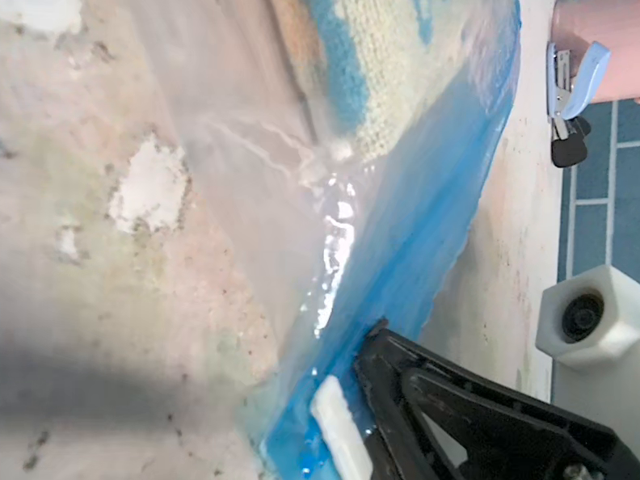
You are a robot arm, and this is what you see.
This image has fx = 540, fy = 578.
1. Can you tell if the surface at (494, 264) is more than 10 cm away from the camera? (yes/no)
yes
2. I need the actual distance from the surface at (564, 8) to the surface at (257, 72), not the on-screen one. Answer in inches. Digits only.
19.6
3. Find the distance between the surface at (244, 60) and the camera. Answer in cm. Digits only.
11.5
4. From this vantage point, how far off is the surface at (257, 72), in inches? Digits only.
4.6
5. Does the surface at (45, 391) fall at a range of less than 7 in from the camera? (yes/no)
yes
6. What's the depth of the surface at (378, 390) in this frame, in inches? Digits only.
5.7
